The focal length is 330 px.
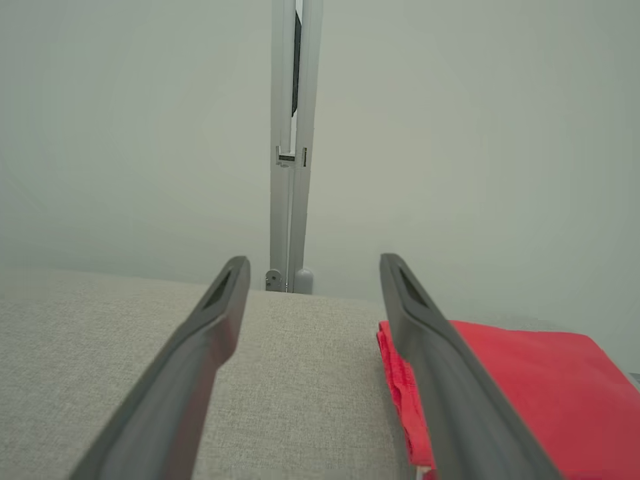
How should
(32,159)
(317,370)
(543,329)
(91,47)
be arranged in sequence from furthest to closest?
(32,159), (91,47), (543,329), (317,370)

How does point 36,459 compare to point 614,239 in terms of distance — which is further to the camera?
point 614,239

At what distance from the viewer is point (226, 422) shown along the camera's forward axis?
0.244 metres

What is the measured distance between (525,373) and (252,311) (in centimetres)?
27.1

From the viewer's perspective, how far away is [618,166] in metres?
0.595

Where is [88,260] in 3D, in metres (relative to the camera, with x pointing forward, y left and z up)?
(0.730, 0.540, -0.048)

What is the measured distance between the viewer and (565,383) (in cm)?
25.5

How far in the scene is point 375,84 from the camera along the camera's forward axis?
56.7cm

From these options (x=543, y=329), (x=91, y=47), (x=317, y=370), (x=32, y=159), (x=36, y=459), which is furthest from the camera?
(x=32, y=159)

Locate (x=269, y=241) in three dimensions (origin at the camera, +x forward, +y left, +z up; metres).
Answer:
(0.692, 0.109, -0.004)

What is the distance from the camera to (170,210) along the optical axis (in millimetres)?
671

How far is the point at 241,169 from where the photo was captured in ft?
2.070

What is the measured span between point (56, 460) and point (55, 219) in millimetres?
669

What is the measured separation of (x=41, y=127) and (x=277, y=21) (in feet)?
1.672

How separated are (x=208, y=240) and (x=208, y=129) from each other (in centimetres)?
23.1

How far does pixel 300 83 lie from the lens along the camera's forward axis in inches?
22.47

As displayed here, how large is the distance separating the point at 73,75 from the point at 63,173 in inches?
7.91

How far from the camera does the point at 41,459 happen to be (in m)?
0.201

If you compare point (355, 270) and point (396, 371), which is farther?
point (355, 270)

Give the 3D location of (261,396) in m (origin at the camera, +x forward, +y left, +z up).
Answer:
(0.270, 0.049, -0.130)

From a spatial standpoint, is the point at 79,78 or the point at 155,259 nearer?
the point at 79,78

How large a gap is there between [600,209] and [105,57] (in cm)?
95.3

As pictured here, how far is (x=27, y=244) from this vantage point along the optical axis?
719 mm
